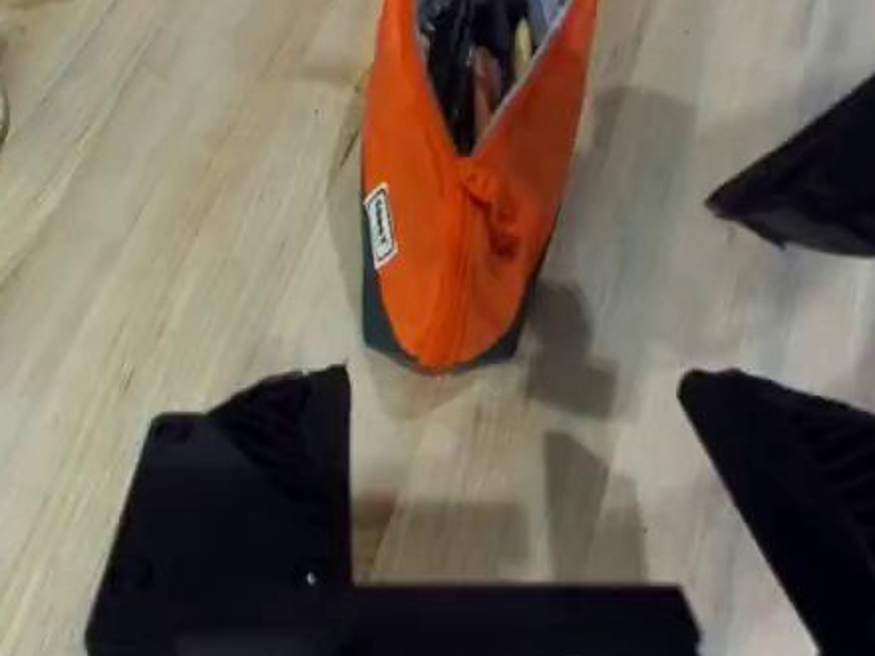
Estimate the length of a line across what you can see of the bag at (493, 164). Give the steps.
Physical size ≈ 9.8 cm
Edges: (364, 146), (566, 175)
Size in pixels = sqrt((566 - 364)^2 + (175 - 146)^2) = 204 px
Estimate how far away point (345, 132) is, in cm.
40.8
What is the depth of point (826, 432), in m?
0.16
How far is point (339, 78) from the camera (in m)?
0.42
